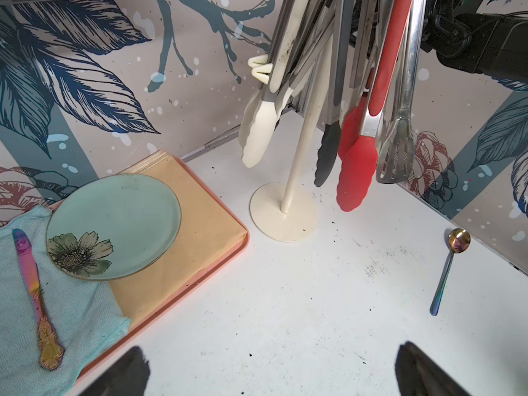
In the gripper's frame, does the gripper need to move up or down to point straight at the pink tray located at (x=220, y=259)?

In the end effector's frame, pointing straight at the pink tray located at (x=220, y=259) requires the gripper to move down.

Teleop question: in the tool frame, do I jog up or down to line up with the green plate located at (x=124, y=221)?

To aim directly at the green plate located at (x=124, y=221), the end effector must shift, in its own frame, down.

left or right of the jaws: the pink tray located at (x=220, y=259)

Left, that's it.

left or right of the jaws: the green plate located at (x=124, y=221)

Left, that's it.

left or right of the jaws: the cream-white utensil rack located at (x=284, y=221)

Right, that's it.

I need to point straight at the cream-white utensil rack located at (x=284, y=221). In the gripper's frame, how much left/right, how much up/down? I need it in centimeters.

It's 3.3 cm right and 15.6 cm down in the gripper's frame.

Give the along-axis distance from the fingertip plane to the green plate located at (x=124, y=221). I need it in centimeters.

Approx. 32.2 cm.

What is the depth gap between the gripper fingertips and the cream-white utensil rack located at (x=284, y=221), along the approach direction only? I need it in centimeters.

37.8 cm from the fingertips.

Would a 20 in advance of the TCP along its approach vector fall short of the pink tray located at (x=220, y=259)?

no

